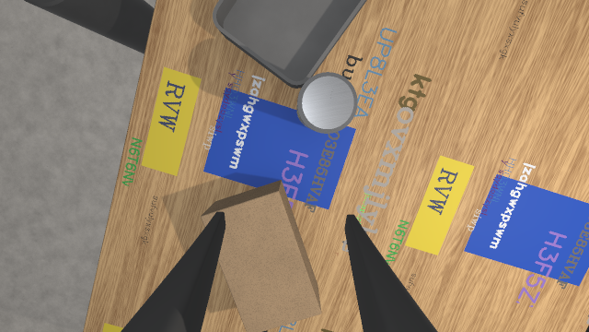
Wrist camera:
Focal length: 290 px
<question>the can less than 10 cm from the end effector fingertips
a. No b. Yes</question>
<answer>a</answer>
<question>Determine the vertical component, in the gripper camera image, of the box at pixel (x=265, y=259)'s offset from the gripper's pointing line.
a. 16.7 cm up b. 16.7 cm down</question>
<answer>b</answer>
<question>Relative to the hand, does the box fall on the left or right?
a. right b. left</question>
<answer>b</answer>
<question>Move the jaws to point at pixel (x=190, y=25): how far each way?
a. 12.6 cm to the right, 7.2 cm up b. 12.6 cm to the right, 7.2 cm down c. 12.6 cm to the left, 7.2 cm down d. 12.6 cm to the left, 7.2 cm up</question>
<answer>d</answer>
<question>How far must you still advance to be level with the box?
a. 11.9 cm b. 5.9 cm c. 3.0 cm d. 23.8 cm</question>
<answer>a</answer>
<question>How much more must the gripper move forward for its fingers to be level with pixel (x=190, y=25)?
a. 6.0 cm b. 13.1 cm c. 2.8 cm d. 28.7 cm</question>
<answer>d</answer>
